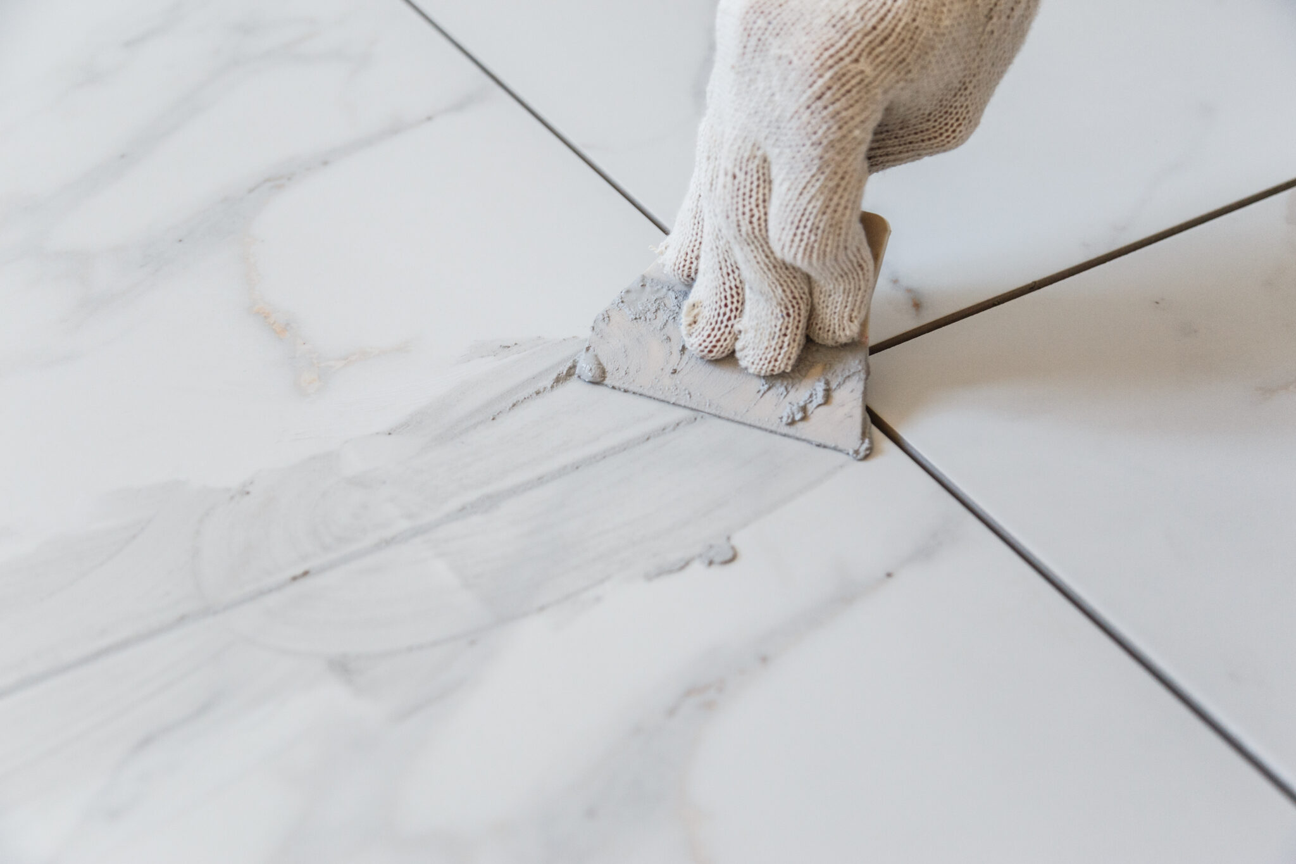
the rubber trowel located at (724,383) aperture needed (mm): 110
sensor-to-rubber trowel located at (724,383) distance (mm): 528
